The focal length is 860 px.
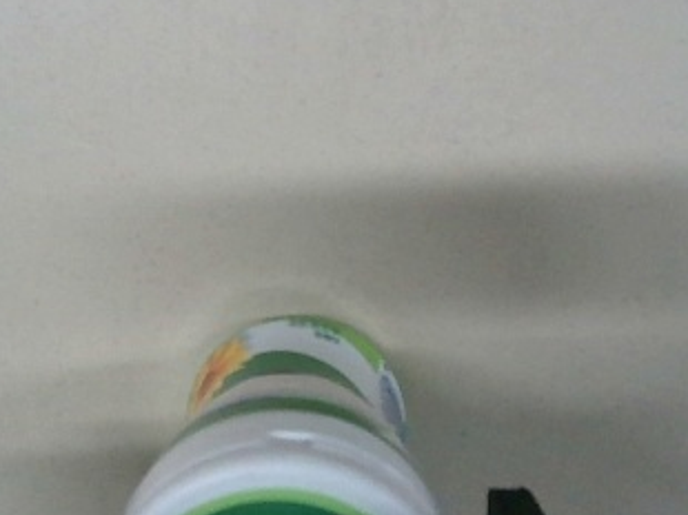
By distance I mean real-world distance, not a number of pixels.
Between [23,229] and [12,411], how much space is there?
0.046 m

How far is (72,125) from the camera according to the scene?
19.6cm

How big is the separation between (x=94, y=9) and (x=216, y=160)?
0.045m

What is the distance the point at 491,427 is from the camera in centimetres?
21.4

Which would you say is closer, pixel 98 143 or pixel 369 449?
pixel 369 449

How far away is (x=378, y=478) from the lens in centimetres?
12.4

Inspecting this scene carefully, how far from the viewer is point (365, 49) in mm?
195

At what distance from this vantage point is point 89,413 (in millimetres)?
211

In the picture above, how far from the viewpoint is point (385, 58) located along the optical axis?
0.195 m

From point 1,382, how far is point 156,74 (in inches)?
3.36

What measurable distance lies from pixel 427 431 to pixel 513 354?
0.093ft

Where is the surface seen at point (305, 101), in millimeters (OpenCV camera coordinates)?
(-9, -36, 197)

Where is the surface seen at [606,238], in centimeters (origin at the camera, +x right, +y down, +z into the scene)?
(6.2, -0.5, 20.5)

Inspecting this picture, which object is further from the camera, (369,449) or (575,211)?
(575,211)

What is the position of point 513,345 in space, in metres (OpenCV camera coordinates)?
(0.040, 0.021, 0.210)

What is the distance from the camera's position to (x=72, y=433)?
0.211m

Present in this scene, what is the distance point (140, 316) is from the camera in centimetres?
20.6

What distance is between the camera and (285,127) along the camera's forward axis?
7.79 inches

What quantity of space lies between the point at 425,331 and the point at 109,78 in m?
0.096

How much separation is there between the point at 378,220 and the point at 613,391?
0.071m
